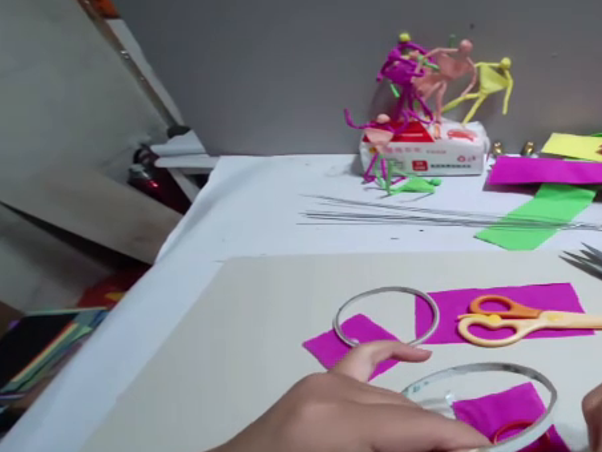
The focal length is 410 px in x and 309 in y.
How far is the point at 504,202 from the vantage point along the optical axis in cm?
45.6

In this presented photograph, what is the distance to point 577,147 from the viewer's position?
475 millimetres

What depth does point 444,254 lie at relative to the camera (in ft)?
1.268

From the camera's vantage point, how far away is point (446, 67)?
47.3cm

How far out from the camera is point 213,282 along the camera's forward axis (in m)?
0.426

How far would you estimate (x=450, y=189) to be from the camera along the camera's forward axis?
0.509 metres

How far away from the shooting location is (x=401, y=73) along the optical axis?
48.4cm

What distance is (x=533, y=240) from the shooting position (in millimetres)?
376

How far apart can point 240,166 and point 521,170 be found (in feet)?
1.345

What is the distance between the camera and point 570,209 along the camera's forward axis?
40.7 centimetres

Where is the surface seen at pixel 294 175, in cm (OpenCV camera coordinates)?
(-0.3, -9.1, 63.0)

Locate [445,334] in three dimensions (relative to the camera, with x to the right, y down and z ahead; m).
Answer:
(0.104, 0.109, 0.291)

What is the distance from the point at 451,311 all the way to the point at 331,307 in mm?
101

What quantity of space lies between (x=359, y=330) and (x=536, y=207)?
28.3 cm

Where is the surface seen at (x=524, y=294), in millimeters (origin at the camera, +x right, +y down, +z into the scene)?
(178, 74, 303)
